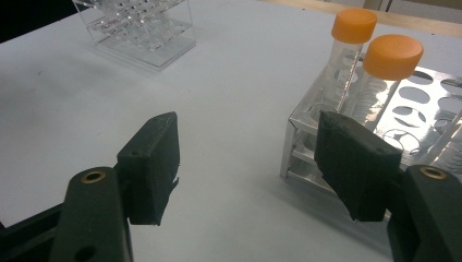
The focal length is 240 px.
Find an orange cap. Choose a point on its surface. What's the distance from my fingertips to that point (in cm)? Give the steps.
Where the fingertips would meet: pixel (249, 144), depth ≈ 11.2 cm
Orange cap: pixel (355, 22), depth ≈ 12.2 cm
Ahead = object depth − fingertip depth = 12.2 − 11.2 = 1.0 cm
Right of the fingertips ≈ 5.6 cm
Down from the fingertips ≈ -6.3 cm
Distance = √(ahead² + right² + down²) = √(1.0² + 5.6² + (-6.3)²) = 8.5 cm
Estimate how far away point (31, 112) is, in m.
0.28
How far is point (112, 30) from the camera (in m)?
0.35
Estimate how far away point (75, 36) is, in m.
0.41
